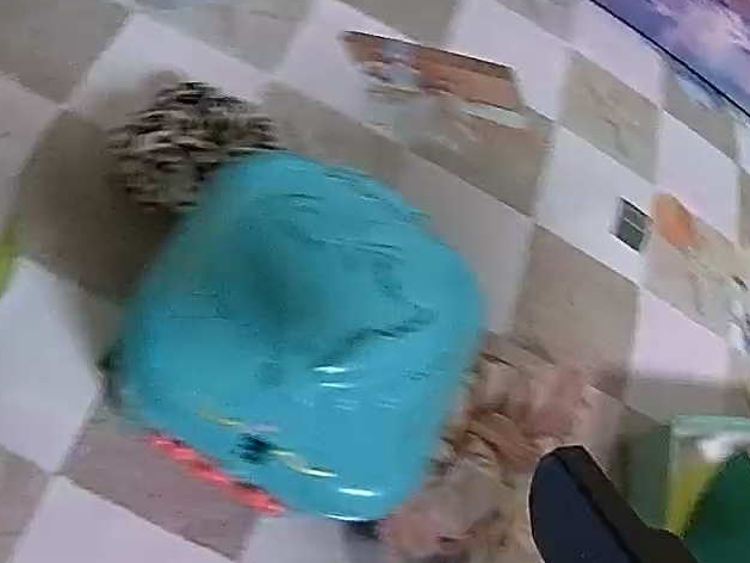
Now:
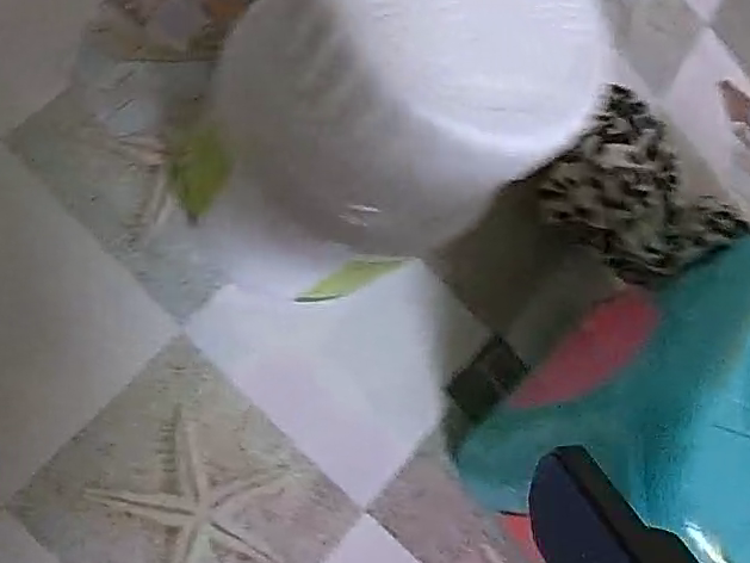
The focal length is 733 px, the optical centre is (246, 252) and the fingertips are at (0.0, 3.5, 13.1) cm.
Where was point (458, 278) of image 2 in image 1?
[87, 278]
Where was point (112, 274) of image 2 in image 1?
out of view
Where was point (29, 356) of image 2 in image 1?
out of view
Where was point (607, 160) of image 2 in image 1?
[137, 151]
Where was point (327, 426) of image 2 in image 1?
[5, 416]
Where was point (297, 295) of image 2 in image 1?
out of view
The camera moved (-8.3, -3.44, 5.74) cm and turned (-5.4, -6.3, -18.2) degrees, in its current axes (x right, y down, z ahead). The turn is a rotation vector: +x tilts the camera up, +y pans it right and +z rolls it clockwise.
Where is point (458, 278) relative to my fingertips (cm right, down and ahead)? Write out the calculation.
Same point in image 1: (87, 278)
Lens distortion: small
Without the rotation = (87, 278) rotated by (5.4, 6.3, 18.2) degrees = (179, 172)
Parallax in x = 179 − 458 = -279 px
Pixels from centre = 179 − 246 = -67 px
Depth = (focal length × move right − pixels from centre × move ahead) ÷ parallax = (733 × (-8.3) − (-67) × 5.74) ÷ (-279) = (-6083.9 − (-384.58)) ÷ (-279) = -5699.32 ÷ (-279) = 20.4 cm
Right of the camera ≈ 6.1 cm
Down from the camera ≈ 0.8 cm
Offset = (right, down, depth) − fingertips = (6.1, 0.8, 20.4) − (0.0, 3.5, 13.1) = (6.1, -2.7, 7.3) cm
Between the fingers? no
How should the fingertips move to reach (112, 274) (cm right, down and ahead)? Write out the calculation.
Same point in image 1: out of view, so can't triangulate
Depth ≈ 17.6 cm
Right of the camera = (x − centre x) × depth ÷ focal length = (112 − 246) × 17.6 ÷ 733 = -3.2 cm
Down from the camera = (y − centre y) × depth ÷ focal length = (274 − 252) × 17.6 ÷ 733 = 0.5 cm
Offset = (right, down, depth) − fingertips = (-3.2, 0.5, 17.6) − (0.0, 3.5, 13.1) = (-3.2, -3.0, 4.5) cm
Between the fingers? no
